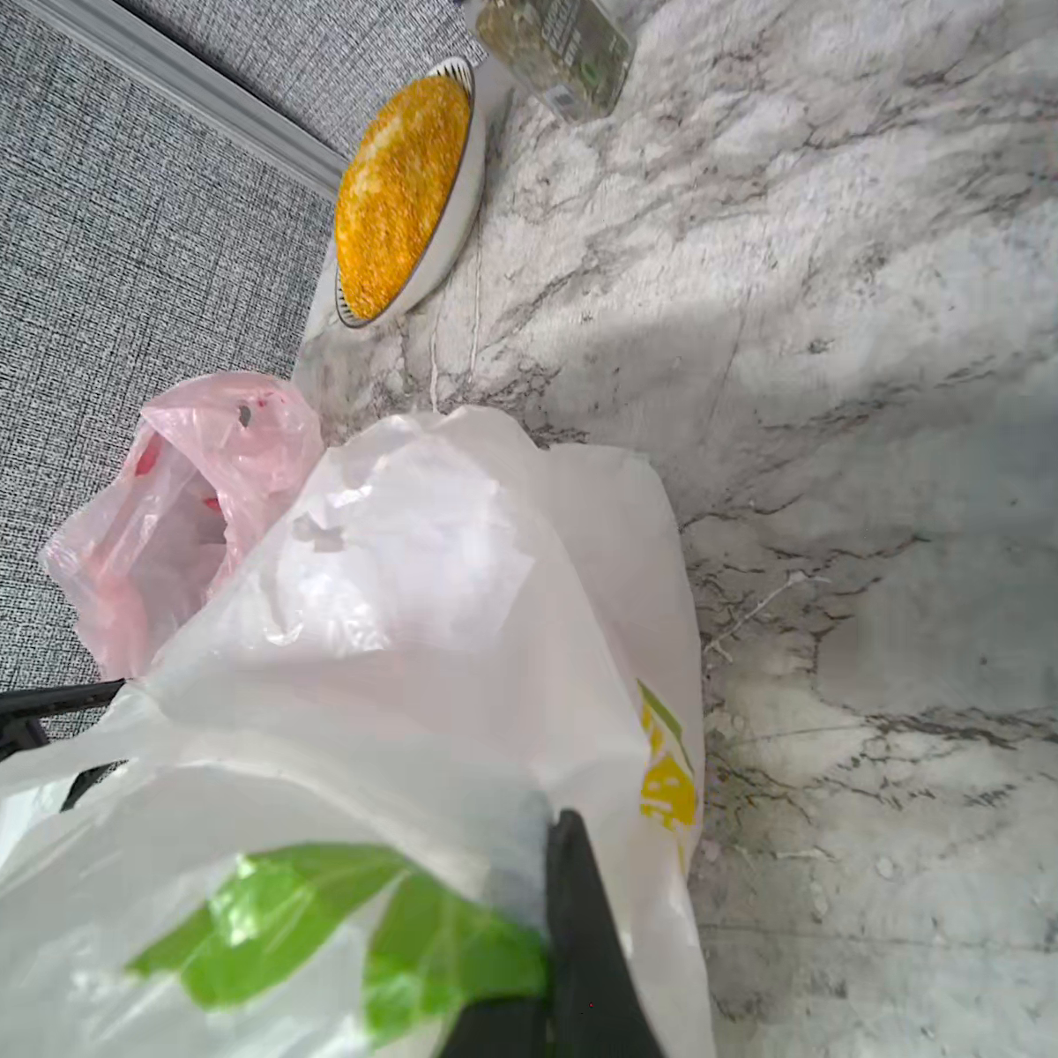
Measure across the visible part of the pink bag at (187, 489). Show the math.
True size ≈ 29.2 cm
Opposite edges: (77, 619), (282, 380)
Apparent size = sqrt((282 - 77)^2 + (619 - 380)^2) = 315 px
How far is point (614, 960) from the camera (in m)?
0.065
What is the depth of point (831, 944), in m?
0.168
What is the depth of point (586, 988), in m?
0.062
